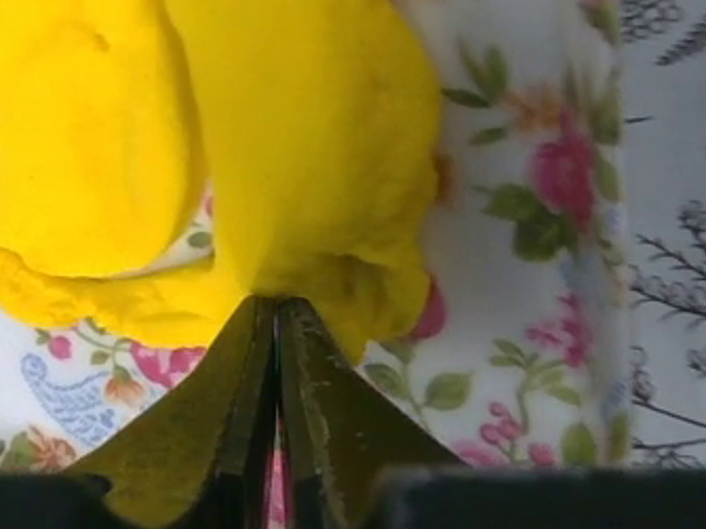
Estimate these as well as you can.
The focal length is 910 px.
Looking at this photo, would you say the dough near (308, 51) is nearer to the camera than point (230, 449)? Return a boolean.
False
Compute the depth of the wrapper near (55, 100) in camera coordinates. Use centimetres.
14.5 cm.
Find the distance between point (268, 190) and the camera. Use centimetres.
13.5 cm.
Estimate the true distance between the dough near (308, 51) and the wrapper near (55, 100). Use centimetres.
4.7 cm.
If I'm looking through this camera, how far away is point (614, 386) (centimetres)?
13.4 cm.
